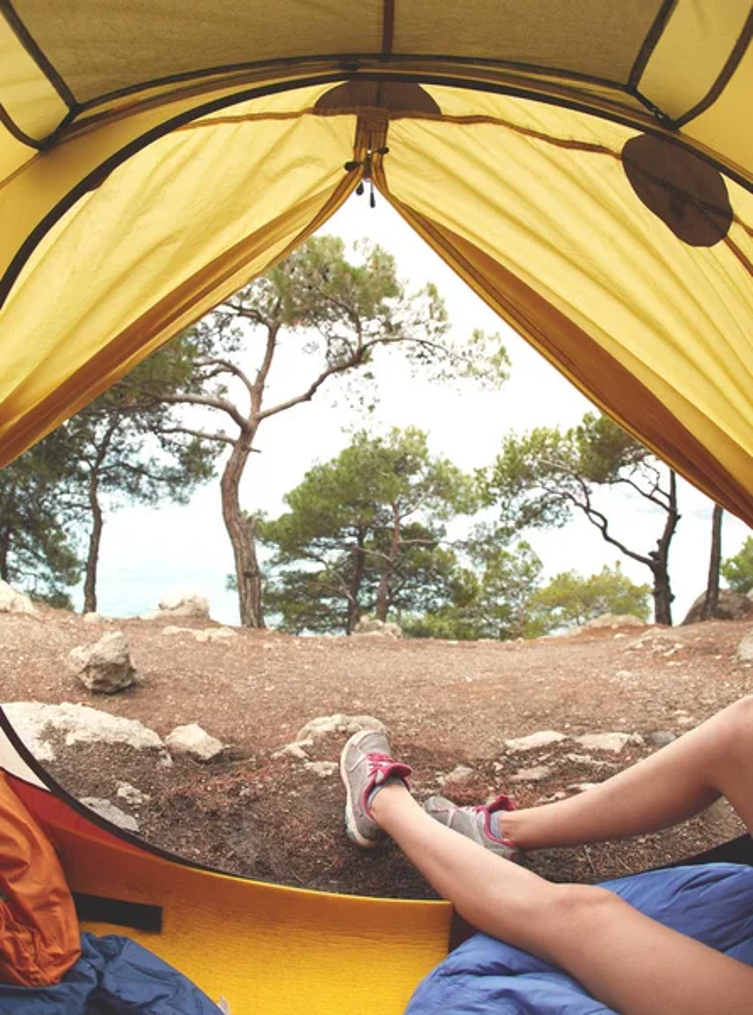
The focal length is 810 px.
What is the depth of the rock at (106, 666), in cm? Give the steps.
Opposite edges: (71, 672), (128, 645)
True size ≈ 30.3 cm
Apparent size = √((128 − 71)² + (672 − 645)²) = 63 px
Depth = focal length × true size ÷ apparent size = 810 × 30.3 ÷ 63 = 389.6 cm
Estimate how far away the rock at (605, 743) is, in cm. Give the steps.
Opposite edges: (576, 743), (643, 743)
True size ≈ 23.2 cm
Apparent size = 643 − 576 = 67 px
Depth = focal length × true size ÷ apparent size = 810 × 23.2 ÷ 67 = 280.5 cm
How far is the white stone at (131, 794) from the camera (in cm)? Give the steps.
Opposite edges: (116, 782), (148, 801)
True size ≈ 10.4 cm
Apparent size = √((148 − 116)² + (801 − 782)²) = 37 px
Depth = focal length × true size ÷ apparent size = 810 × 10.4 ÷ 37 = 227.7 cm
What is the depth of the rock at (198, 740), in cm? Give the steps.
Opposite edges: (165, 746), (225, 747)
True size ≈ 19.9 cm
Apparent size = √((225 − 165)² + (747 − 746)²) = 60 px
Depth = focal length × true size ÷ apparent size = 810 × 19.9 ÷ 60 = 268.6 cm
